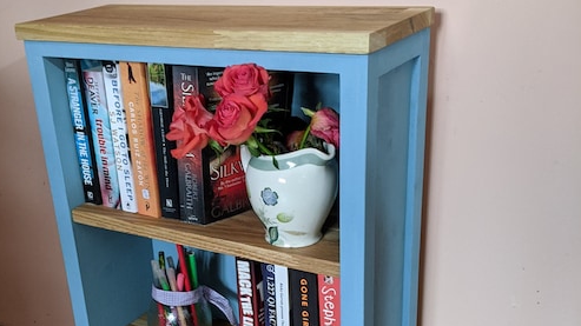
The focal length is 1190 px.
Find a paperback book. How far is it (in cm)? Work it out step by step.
Location: (159, 137)
Edges: (158, 64), (170, 217)
Apparent span = √((170 - 158)² + (217 - 64)²) = 153 px
True span ≈ 19.4 cm
Distance = focal length · true span / apparent span = 1190 · 19.4 / 153 = 150.9 cm
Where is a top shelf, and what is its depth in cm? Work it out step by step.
Location: (235, 26)
Edges: (19, 26), (429, 26)
Apparent span = 429 - 19 = 410 px
True span ≈ 48.2 cm
Distance = focal length · true span / apparent span = 1190 · 48.2 / 410 = 139.9 cm
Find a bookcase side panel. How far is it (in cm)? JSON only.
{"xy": [394, 272], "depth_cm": 150.7}
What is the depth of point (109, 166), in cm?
159.1
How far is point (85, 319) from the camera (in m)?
1.701
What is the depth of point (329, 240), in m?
1.465
